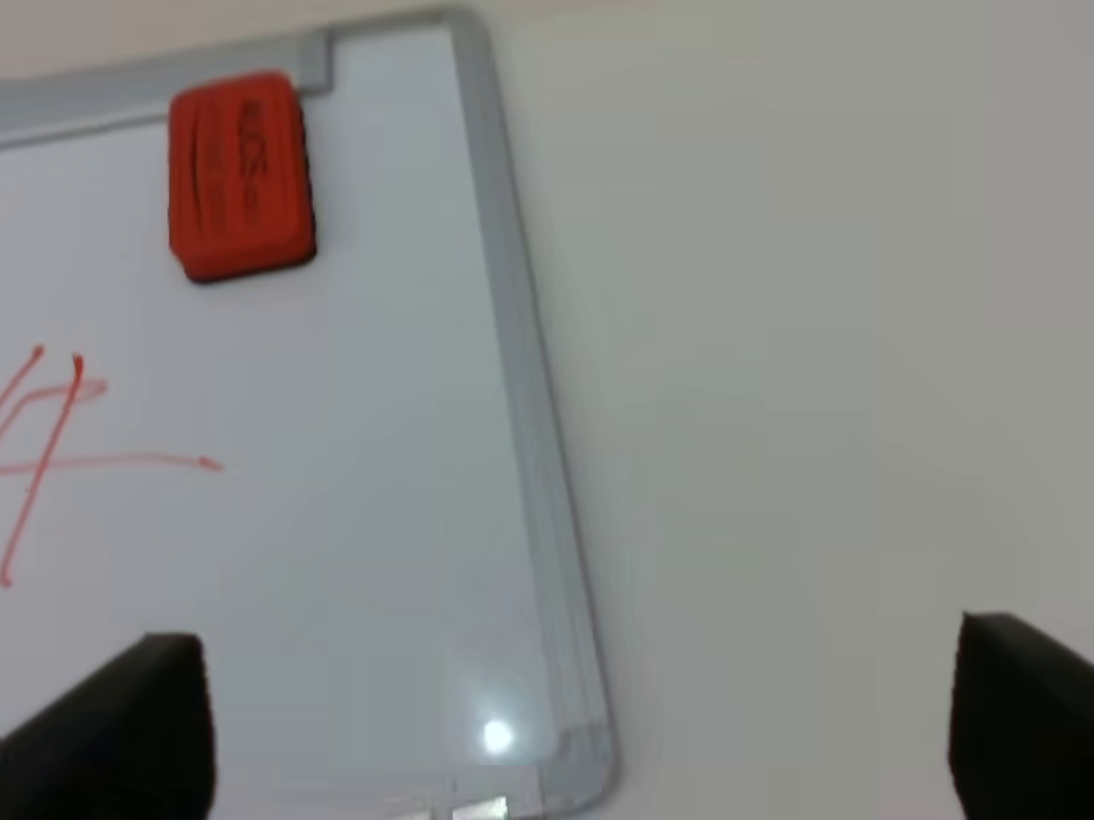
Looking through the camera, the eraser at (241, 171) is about 45 centimeters away.
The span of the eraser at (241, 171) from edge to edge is 6 centimeters.
